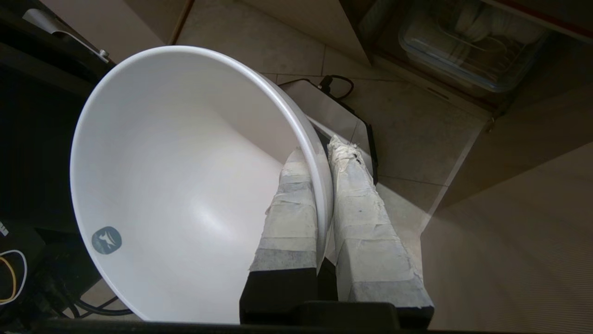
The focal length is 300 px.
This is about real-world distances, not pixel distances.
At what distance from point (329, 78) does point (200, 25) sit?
71.7cm

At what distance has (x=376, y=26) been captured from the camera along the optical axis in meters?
0.850

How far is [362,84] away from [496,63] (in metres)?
0.451

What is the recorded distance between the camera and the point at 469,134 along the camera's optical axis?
94.4 cm

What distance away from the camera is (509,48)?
25.80 inches

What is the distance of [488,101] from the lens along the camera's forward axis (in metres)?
0.813

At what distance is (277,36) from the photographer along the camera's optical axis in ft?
3.789

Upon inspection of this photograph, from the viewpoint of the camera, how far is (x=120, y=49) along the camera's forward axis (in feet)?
3.663

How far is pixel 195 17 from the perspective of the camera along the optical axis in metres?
1.286

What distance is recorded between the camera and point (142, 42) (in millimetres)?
1174

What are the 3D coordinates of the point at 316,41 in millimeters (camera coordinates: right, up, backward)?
(67, 461, -1102)

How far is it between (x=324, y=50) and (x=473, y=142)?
59.5cm

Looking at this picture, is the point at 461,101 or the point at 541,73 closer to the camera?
the point at 541,73

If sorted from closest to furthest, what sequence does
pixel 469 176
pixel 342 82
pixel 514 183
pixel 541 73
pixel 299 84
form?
pixel 514 183 → pixel 541 73 → pixel 469 176 → pixel 299 84 → pixel 342 82

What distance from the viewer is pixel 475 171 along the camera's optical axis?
2.318 ft

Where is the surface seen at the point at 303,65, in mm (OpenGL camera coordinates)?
(18, 382, -1121)

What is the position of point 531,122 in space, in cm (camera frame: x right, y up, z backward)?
(37.8, 7.2, -48.0)

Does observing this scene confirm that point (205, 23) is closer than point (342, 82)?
No

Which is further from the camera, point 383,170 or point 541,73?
point 383,170

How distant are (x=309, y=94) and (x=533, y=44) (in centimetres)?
54.4

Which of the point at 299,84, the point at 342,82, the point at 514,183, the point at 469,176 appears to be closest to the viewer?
the point at 514,183

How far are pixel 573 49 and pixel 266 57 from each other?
926mm

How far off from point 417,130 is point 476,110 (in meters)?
0.186
